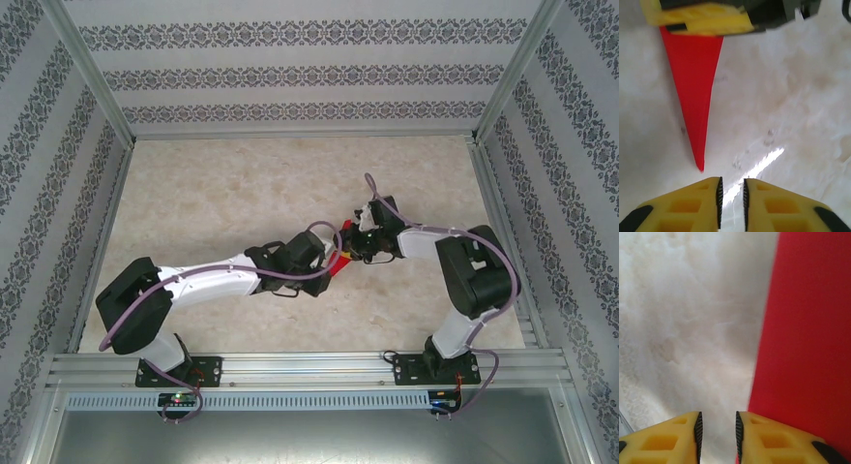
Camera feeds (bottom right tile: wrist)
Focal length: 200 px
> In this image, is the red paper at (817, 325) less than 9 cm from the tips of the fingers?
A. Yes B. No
A
